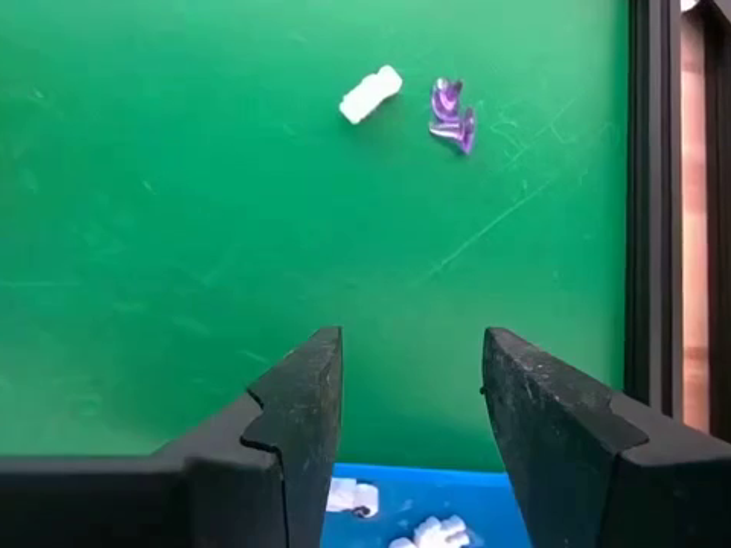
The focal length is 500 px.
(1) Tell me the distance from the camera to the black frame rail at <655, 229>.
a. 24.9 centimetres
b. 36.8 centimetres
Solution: a
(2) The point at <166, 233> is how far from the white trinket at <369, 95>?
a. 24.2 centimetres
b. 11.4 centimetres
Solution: b
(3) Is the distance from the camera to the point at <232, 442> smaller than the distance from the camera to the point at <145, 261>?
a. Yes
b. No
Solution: a
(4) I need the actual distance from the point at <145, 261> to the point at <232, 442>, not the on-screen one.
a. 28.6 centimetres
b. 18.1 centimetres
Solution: b
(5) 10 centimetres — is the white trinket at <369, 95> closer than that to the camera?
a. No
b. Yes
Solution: a
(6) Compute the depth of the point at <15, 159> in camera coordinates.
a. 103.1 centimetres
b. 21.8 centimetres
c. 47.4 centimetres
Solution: b
